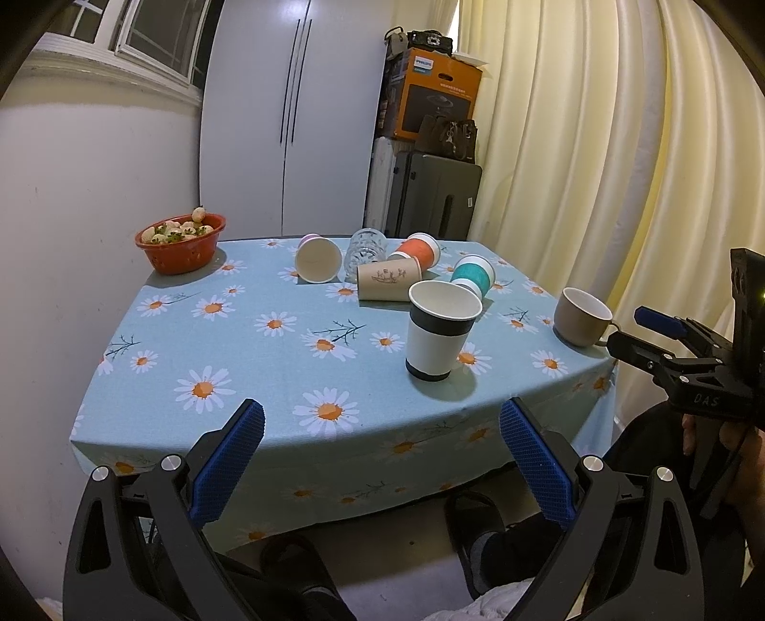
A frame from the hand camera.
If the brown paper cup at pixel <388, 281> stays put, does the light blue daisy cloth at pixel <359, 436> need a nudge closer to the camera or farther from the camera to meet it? farther
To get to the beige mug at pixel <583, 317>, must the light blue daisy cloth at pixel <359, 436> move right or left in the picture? right
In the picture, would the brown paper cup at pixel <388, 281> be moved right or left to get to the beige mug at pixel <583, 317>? right
